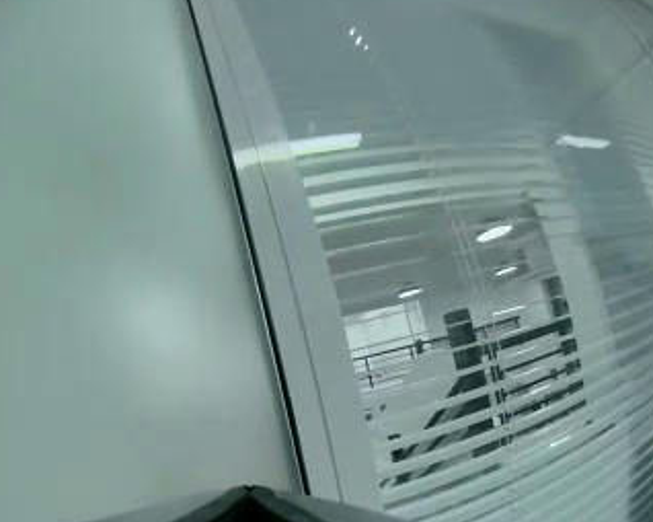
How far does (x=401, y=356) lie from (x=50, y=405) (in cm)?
34.2

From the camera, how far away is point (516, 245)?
0.330 metres

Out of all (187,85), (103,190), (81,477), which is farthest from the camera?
(187,85)

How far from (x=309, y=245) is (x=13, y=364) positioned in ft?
1.075

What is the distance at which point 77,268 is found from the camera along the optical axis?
250 mm

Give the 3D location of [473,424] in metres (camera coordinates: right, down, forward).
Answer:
(0.144, 0.143, 0.261)

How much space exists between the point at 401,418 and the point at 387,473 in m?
0.049

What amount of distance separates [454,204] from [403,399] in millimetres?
200

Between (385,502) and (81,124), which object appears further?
(81,124)

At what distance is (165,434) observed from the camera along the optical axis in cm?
22.0

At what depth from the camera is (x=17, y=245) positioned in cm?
24.4

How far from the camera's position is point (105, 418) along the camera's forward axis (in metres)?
0.211

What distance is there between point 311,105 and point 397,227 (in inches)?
6.21

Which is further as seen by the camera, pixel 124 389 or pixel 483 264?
pixel 483 264

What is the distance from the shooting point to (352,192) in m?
0.305

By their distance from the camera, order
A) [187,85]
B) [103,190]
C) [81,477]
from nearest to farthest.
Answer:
[81,477] < [103,190] < [187,85]

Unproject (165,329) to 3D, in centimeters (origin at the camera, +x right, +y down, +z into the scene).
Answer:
(-14.5, 5.9, 25.0)

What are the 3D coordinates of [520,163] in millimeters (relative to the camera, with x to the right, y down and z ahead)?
(237, -124, 371)

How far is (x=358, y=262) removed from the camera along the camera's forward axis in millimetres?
282

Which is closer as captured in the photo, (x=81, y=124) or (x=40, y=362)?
(x=40, y=362)

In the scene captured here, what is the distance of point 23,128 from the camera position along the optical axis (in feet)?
0.956

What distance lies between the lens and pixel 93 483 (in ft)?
0.613

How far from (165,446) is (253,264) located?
18.5 centimetres
